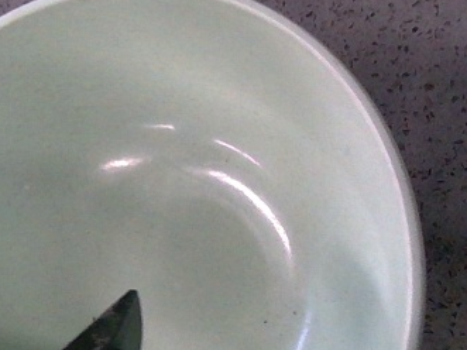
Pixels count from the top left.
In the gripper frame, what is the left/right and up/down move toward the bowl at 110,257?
left: 5.7 cm, down: 4.0 cm

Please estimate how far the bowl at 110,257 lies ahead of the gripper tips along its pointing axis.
about 6.5 cm

